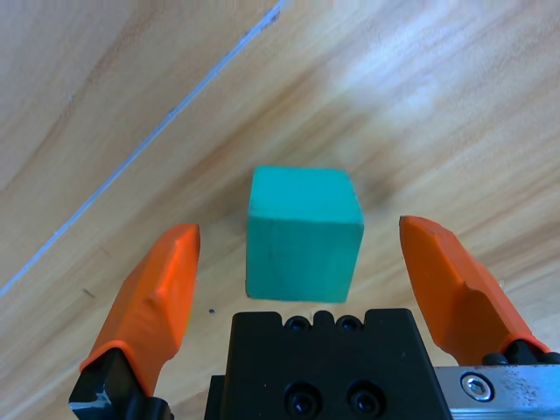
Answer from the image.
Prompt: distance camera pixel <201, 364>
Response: Looks like 23 cm.

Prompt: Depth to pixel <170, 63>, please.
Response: 13 cm, roughly.

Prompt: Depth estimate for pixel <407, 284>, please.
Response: That's 19 cm.

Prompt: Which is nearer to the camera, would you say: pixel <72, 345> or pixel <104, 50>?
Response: Pixel <104, 50> is in front.

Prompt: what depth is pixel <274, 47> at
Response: Somewhere near 12 cm.

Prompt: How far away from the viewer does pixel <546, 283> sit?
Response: Looks like 19 cm.

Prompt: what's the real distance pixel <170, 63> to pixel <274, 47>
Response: Approximately 4 cm.

